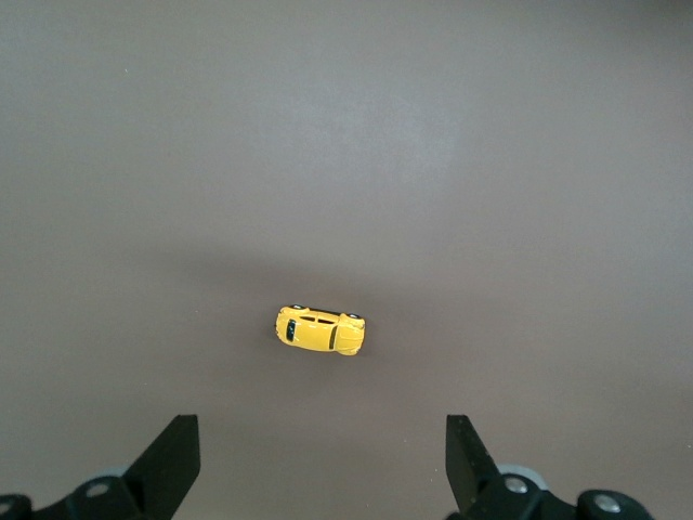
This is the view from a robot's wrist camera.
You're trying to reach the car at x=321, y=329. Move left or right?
left

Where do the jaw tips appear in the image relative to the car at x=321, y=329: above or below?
below

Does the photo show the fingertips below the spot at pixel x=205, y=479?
no

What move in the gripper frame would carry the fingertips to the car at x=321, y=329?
left 0.023 m; down 0.040 m; forward 0.315 m

